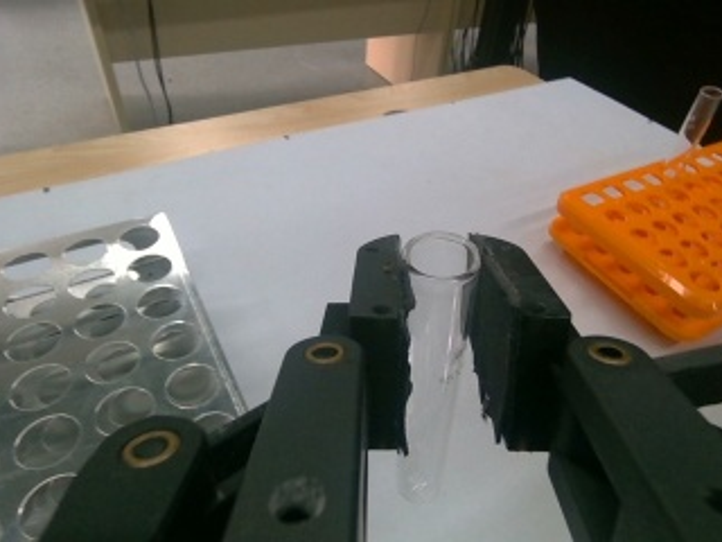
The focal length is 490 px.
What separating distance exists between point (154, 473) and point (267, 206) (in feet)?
1.120

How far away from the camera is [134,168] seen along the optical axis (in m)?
0.444

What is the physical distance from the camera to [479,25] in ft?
5.397

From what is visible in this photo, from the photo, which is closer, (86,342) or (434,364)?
(434,364)

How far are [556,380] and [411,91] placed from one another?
571mm

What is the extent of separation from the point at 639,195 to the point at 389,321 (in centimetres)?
33.0

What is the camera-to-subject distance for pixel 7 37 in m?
2.350

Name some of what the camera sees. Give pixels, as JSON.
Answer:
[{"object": "clear glass tube", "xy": [434, 348]}]

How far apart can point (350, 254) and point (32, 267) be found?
7.45 inches

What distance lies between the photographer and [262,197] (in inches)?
15.49

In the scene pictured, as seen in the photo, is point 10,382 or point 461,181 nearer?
point 10,382

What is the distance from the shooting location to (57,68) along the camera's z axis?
2.123 metres

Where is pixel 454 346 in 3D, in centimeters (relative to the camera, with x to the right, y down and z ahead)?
(2.1, 1.7, 10.6)

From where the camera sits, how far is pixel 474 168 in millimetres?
446

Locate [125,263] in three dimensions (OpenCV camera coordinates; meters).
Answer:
(-0.107, -0.004, 0.229)

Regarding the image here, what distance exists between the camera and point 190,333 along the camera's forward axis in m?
0.202

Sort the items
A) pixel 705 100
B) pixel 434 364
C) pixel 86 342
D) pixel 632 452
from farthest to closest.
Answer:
1. pixel 705 100
2. pixel 86 342
3. pixel 434 364
4. pixel 632 452

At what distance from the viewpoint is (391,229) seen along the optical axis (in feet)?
1.227
